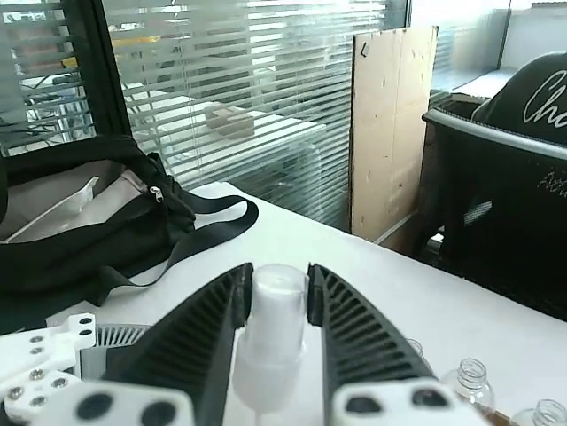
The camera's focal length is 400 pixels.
Operator: Which of the two, the point at (43, 294) or the point at (210, 330), is further from the camera? Format: JSON
Robot: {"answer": "point at (43, 294)"}
Operator: I'd like the distance from the camera to the point at (19, 178). (Unit: mm) A rough figure will do. Format: JSON
Robot: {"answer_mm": 516}
Operator: How far back from the point at (505, 343) is the point at (278, 200) along the optical axis? (Unit: mm) A rough figure will do. Format: JSON
Robot: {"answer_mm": 688}
Operator: Depth to the point at (166, 346), please. (Unit: mm) A rough figure will do. Format: JSON
Robot: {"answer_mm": 93}
Operator: Work out how far the point at (210, 330) is from the point at (278, 200). (Unit: mm) A rough figure will do. Format: JSON
Robot: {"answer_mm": 1066}
Operator: Measure the point at (199, 405) to the point at (505, 343), straight line. (Unit: mm) A rough figure will do. Format: JSON
Robot: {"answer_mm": 494}
